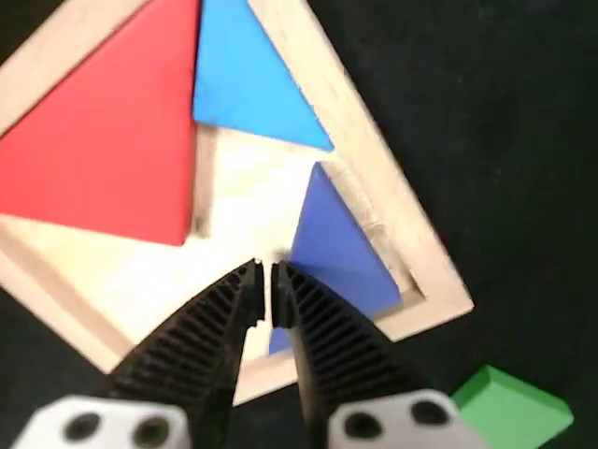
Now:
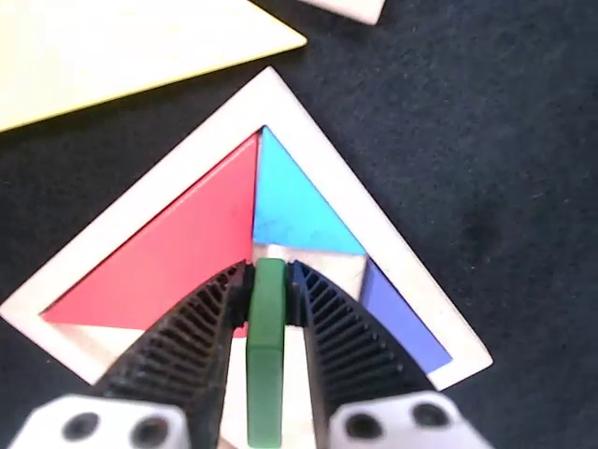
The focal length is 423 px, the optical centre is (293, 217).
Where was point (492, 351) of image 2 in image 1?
[476, 294]
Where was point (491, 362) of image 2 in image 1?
[472, 307]
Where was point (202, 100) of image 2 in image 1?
out of view
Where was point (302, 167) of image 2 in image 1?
[264, 31]
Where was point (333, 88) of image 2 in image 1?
out of view
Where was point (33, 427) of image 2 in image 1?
on the gripper
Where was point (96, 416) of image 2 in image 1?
on the gripper
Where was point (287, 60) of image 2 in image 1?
out of view
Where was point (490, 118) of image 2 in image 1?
out of view
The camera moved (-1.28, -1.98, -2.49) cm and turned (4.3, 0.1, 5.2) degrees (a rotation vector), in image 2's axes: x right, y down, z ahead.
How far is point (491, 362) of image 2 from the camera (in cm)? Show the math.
Same point in image 1: (472, 307)
Lens distortion: small
With the camera's turn undone = (472, 307) rotated by (-4.3, -0.1, -5.2) degrees = (483, 324)
Disparity in y = 324 - 362 = -38 px
Pixels from centre = 324 - 217 = 107 px
Depth = (focal length · move down - pixels from centre · move ahead) / disparity = (423 · (-1.98) - 107 · (-2.49)) / (-38) = (-837.54 - (-266.43)) / (-38) = -571.11 / (-38) = 15.0 cm
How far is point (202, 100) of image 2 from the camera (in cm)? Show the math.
Same point in image 1: out of view, so can't triangulate
Depth ≈ 12.1 cm
